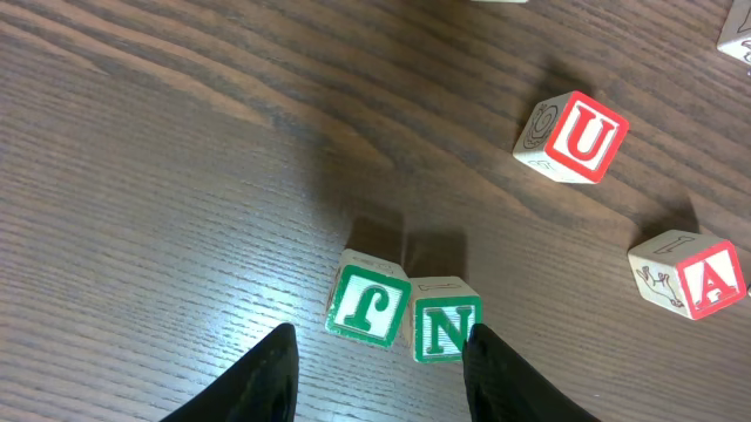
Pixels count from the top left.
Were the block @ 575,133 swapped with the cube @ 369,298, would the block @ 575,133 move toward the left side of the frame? yes
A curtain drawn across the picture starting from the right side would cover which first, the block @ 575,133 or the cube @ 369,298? the block
